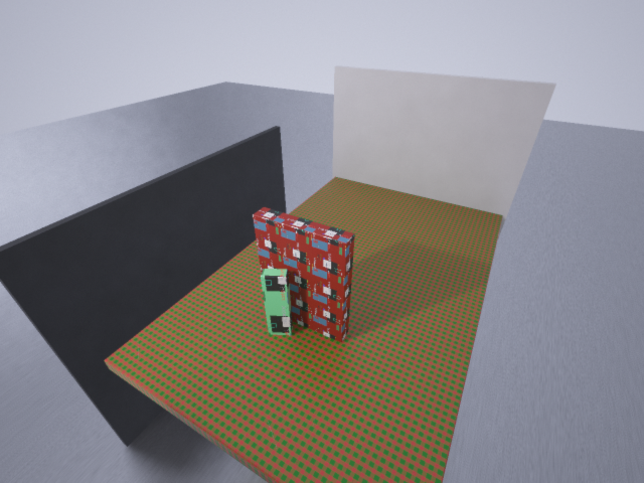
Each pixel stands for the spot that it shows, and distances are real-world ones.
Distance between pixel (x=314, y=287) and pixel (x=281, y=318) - 9cm
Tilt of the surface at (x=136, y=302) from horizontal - 90°
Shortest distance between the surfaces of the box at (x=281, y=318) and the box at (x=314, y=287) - 1cm
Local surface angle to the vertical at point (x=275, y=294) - 0°
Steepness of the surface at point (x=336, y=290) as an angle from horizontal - 90°
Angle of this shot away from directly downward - 55°
